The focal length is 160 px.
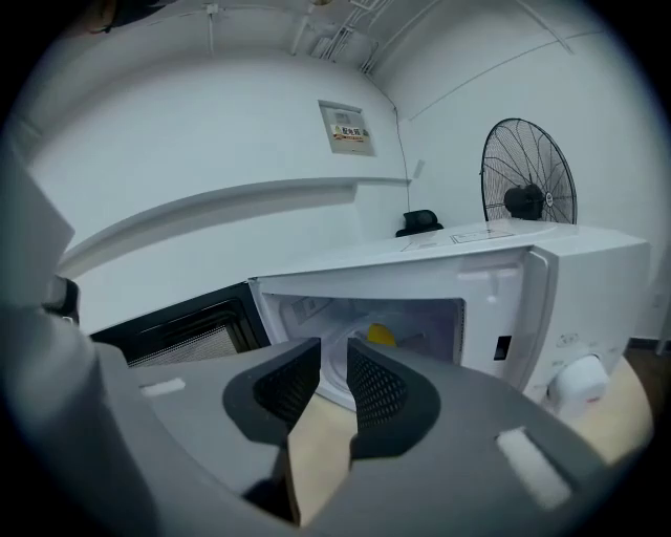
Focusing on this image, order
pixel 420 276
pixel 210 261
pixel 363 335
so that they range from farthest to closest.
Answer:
1. pixel 210 261
2. pixel 363 335
3. pixel 420 276

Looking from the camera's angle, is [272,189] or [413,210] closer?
[272,189]

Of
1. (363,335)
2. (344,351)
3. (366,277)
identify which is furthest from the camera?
(363,335)

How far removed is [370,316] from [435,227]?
124.1 centimetres

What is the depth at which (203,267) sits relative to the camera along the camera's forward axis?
811 mm

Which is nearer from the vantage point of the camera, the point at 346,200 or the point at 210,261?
the point at 210,261

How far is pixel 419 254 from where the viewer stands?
11.1 centimetres

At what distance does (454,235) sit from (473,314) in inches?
3.92

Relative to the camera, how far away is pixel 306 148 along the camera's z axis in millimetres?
923

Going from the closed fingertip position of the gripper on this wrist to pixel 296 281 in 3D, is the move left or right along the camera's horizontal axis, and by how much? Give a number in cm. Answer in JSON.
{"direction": "left", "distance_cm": 4.2}

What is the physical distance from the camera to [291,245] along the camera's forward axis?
1.054 metres

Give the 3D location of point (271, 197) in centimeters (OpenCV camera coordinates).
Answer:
(-44.2, -44.6, 97.9)

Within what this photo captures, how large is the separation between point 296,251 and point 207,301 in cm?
87.5

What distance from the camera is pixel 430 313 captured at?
327mm

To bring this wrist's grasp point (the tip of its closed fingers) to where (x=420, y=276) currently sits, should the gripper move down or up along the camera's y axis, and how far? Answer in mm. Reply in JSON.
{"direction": "up", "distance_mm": 44}

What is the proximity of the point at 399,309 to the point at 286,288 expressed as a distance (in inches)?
12.35

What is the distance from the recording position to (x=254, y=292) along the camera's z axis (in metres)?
0.260

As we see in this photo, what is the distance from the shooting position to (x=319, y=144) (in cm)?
96.0

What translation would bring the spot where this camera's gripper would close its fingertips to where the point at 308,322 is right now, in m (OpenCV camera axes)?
(-0.063, 0.095, 0.272)

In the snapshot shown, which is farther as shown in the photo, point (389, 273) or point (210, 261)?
point (210, 261)

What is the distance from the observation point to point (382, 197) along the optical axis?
124.2 centimetres

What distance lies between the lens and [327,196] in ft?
3.798

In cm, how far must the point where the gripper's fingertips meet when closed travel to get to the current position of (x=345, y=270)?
6.0

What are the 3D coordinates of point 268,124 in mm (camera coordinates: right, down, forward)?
(-450, -928, 801)

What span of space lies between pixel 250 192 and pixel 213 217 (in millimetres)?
284

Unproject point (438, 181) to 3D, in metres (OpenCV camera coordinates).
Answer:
(0.920, -0.735, 1.186)

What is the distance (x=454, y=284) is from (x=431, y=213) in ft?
4.829
